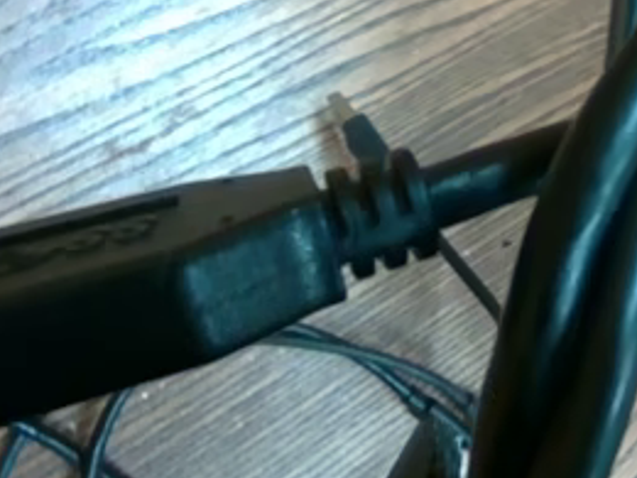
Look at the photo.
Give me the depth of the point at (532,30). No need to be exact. Depth: 285 millimeters.
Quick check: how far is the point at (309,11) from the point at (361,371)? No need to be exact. That's roughly 121 millimeters.
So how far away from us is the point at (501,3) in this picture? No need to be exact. The point at (501,3) sits about 282 millimeters away.
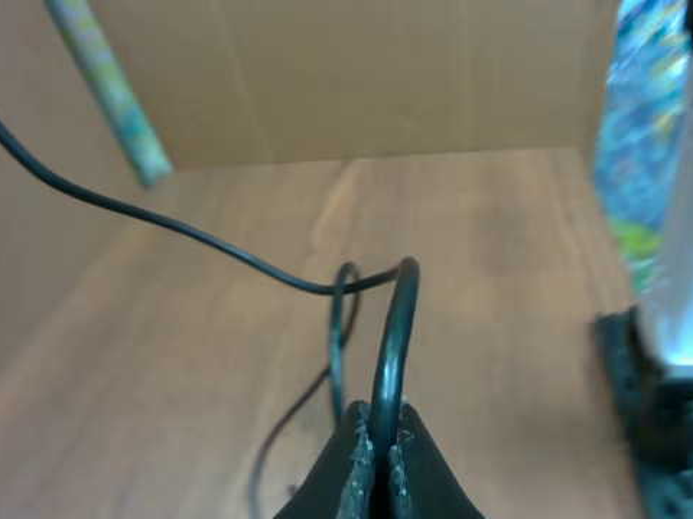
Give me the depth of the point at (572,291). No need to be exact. Depth: 553 millimeters.
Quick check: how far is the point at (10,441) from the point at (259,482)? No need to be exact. That's roughly 306 millimeters.
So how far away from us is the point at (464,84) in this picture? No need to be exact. The point at (464,84) sits about 758 millimeters away.
